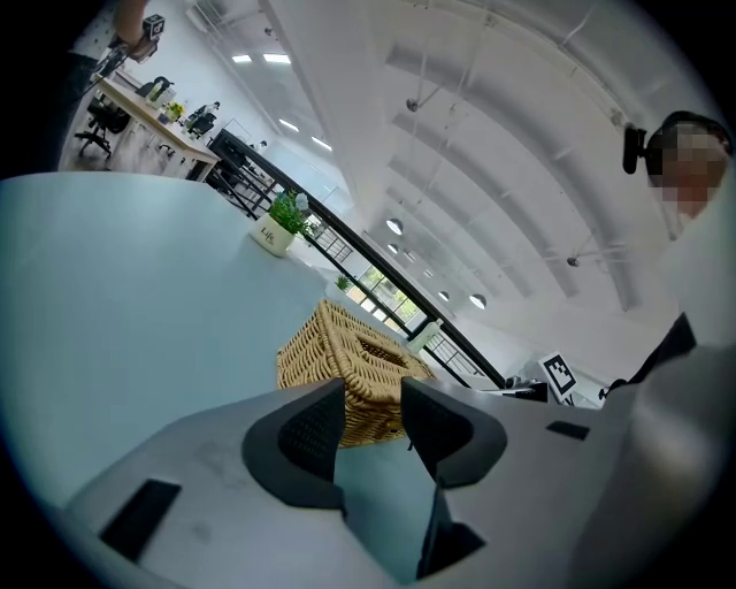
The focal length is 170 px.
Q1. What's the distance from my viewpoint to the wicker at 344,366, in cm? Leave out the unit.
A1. 12.4

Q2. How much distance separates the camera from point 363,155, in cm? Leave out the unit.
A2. 344.7

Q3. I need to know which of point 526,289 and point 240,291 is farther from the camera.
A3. point 526,289

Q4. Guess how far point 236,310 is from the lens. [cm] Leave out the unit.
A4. 19.8

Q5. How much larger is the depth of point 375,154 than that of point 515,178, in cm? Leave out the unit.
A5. 148.2

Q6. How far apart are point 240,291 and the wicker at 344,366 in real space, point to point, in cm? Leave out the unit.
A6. 21.8

